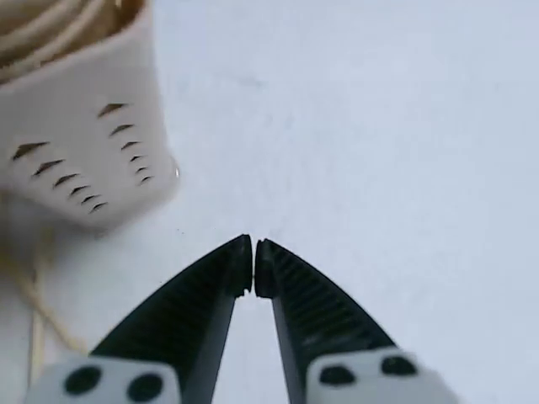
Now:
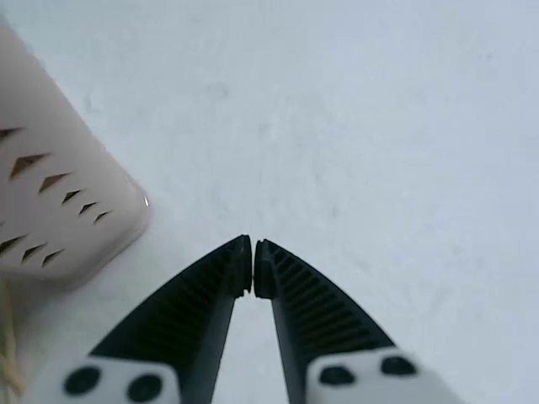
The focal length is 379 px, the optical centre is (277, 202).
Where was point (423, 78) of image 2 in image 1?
[439, 107]
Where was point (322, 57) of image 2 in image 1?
[353, 70]
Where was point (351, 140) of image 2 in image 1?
[366, 151]
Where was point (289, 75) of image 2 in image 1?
[321, 81]
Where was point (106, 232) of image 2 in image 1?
[143, 193]
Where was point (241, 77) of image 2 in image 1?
[278, 74]
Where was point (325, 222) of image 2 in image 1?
[330, 219]
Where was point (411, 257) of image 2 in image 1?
[398, 263]
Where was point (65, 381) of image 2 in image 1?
on the gripper
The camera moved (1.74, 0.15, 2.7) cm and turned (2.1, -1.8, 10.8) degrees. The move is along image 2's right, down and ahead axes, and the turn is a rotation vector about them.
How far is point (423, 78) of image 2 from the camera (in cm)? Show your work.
Same point in image 1: (439, 107)
Lens distortion: small
Without the rotation = (439, 107) rotated by (-2.1, 1.8, -10.8) degrees = (432, 91)
Parallax in y = 91 - 78 = 13 px
Pixels from centre = 91 - 202 = -111 px
Depth = (focal length * move down - pixels from centre * move ahead) / parallax = (379 * 0.15 - (-111) * 2.7) / 13 = (56.85 - (-299.7)) / 13 = 356.55 / 13 = 27.4 cm
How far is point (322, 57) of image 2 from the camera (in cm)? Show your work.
Same point in image 1: (353, 70)
Lens distortion: small
Without the rotation = (353, 70) rotated by (-2.1, 1.8, -10.8) degrees = (340, 72)
Parallax in x = 340 - 322 = 18 px
Pixels from centre = 340 - 277 = 63 px
Depth = (focal length * move right - pixels from centre * move ahead) / parallax = (379 * 1.74 - 63 * 2.7) / 18 = (659.46 - 170.1) / 18 = 489.36 / 18 = 27.2 cm
